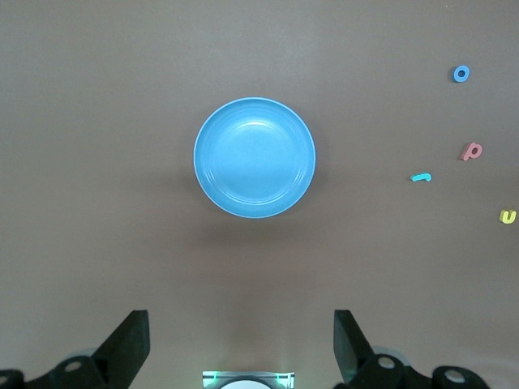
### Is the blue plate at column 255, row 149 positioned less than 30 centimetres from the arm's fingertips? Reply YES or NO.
NO.

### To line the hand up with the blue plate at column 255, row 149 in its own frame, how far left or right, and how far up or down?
Left: 0.2 centimetres, then up: 11.1 centimetres.

